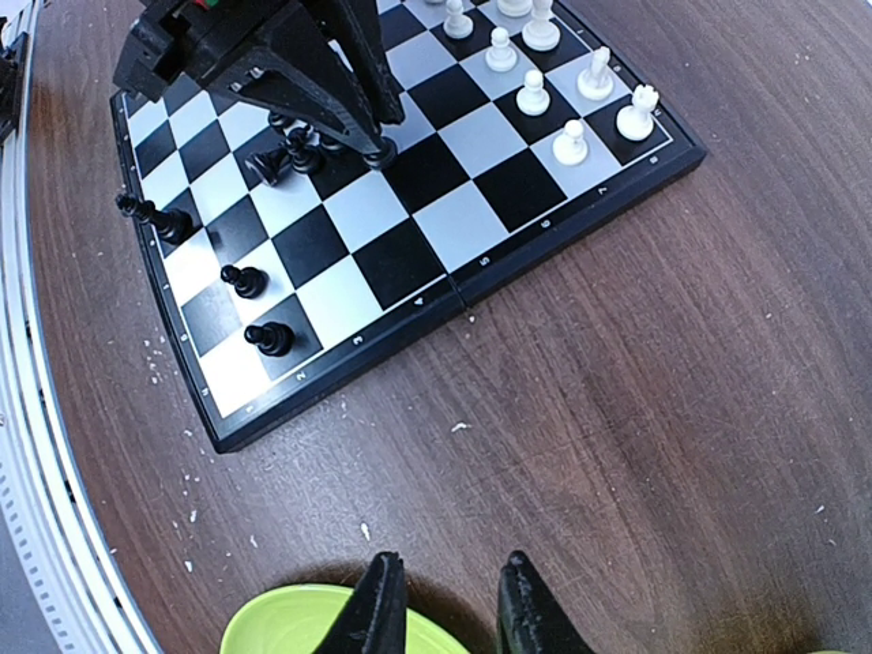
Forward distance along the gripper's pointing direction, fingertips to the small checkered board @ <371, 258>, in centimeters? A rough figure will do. 14 centimeters.
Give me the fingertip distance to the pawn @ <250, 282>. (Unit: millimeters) 164 millimeters.
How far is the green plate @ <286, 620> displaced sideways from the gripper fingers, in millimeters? Left 82 millimeters.
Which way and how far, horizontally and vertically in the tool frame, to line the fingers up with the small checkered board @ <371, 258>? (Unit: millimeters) Left 34 millimeters and up 32 millimeters.
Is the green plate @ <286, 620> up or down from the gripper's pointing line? Down.
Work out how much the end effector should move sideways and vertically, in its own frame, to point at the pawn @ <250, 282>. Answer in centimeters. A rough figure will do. Left 9 centimeters and up 2 centimeters.
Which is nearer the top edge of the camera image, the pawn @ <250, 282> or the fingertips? The pawn @ <250, 282>.
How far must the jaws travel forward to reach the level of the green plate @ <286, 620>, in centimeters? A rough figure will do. 5 centimeters.
